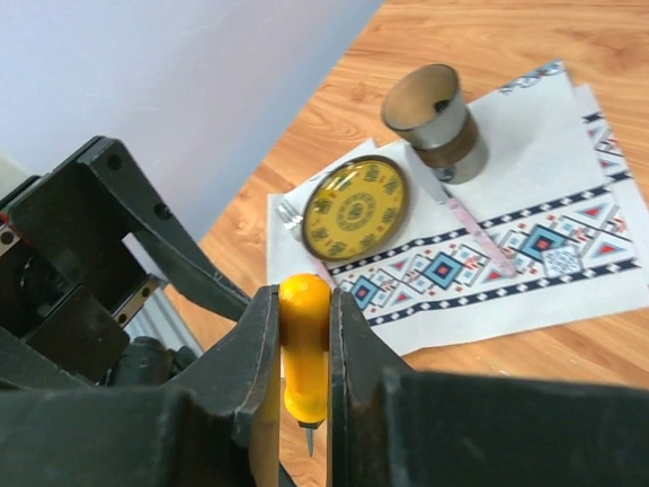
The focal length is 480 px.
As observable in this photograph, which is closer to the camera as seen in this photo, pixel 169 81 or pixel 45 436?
pixel 45 436

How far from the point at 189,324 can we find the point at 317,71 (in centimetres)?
48.1

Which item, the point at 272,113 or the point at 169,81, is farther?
the point at 272,113

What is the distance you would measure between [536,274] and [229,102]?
1.795 ft

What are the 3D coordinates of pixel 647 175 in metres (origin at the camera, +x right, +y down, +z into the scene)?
(0.280, -0.059, 0.430)

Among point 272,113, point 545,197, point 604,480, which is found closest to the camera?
point 604,480

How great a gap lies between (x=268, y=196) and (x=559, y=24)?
42.1cm

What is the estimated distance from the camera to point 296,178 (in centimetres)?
72.1

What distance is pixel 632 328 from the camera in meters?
0.38

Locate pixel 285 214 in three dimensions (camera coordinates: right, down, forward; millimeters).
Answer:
(-54, -40, 665)

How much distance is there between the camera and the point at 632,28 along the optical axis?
0.51m

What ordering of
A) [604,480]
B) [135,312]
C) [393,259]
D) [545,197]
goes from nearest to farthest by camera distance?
[604,480] < [135,312] < [545,197] < [393,259]

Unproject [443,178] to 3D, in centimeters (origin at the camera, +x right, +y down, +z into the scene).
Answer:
(13.1, -7.2, 54.0)

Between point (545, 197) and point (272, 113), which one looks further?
point (272, 113)

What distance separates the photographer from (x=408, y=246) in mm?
536

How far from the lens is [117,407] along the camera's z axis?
0.110 feet

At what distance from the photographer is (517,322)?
43.2cm

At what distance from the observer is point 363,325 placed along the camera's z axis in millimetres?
113

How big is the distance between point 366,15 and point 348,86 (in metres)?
0.20

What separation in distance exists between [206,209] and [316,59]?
321mm

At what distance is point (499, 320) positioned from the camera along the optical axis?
1.449ft

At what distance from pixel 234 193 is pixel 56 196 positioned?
2.111 feet

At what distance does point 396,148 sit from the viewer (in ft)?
2.03
